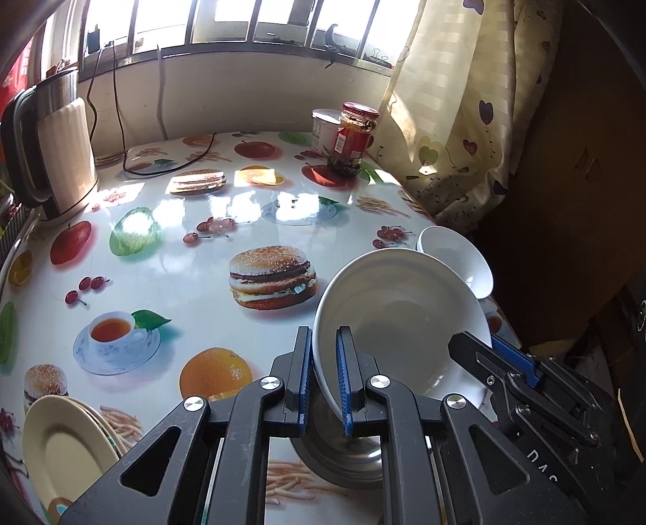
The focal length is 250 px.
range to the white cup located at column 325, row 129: 423 mm
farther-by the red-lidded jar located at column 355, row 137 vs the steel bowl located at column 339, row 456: 216 mm
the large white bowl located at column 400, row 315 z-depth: 154 mm
